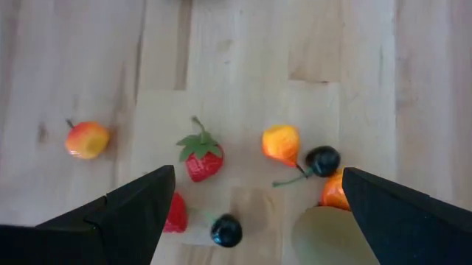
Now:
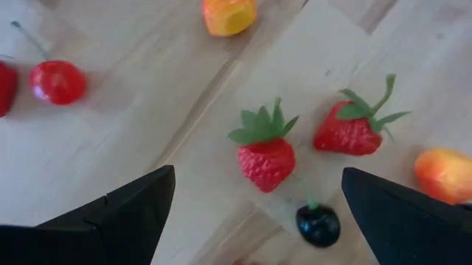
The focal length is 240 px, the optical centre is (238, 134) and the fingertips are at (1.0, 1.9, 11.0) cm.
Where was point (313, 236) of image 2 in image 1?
[226, 241]
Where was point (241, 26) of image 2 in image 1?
[102, 144]
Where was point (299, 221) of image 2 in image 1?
[212, 237]
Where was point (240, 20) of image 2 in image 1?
[97, 143]
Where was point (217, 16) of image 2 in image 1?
[78, 150]
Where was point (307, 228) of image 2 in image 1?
[219, 238]
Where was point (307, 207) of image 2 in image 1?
[212, 225]
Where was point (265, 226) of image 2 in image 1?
[202, 252]
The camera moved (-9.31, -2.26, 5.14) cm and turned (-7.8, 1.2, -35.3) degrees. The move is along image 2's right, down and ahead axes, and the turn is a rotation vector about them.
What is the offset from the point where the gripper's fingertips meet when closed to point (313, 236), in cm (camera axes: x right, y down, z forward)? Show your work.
Match in image 1: (226, 241)
Lens distortion: small
Corrected for the turn = (226, 241) rotated by (7.8, -1.2, 35.3) degrees = (174, 180)
Shift in x = 174 − 313 = -139 px
Pixels from centre = 174 − 238 = -64 px
Depth = (focal length × move right − pixels from centre × move ahead) / shift = (240 × (-9.31) − (-64) × 5.14) / (-139) = (-2234.4 − (-328.96)) / (-139) = -1905.44 / (-139) = 13.7 cm
Right of the camera = (x − centre x) × depth / focal length = (313 − 238) × 13.7 / 240 = 4.3 cm
Down from the camera = (y − centre y) × depth / focal length = (236 − 134) × 13.7 / 240 = 5.8 cm
Offset = (right, down, depth) − fingertips = (4.3, 5.8, 13.7) − (1.0, 1.9, 11.0) = (3.3, 3.9, 2.7) cm
Between the fingers? no
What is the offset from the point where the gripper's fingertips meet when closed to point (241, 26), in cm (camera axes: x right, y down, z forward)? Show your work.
Match in image 1: (102, 144)
Lens distortion: small
Corrected for the turn = (102, 144) rotated by (7.8, -1.2, 35.3) degrees = (122, 28)
Shift in x = 122 − 241 = -119 px
Pixels from centre = 122 − 238 = -116 px
Depth = (focal length × move right − pixels from centre × move ahead) / shift = (240 × (-9.31) − (-116) × 5.14) / (-119) = (-2234.4 − (-596.24)) / (-119) = -1638.16 / (-119) = 13.8 cm
Right of the camera = (x − centre x) × depth / focal length = (241 − 238) × 13.8 / 240 = 0.2 cm
Down from the camera = (y − centre y) × depth / focal length = (26 − 134) × 13.8 / 240 = -6.2 cm
Offset = (right, down, depth) − fingertips = (0.2, -6.2, 13.8) − (1.0, 1.9, 11.0) = (-0.8, -8.1, 2.8) cm
Between the fingers? no
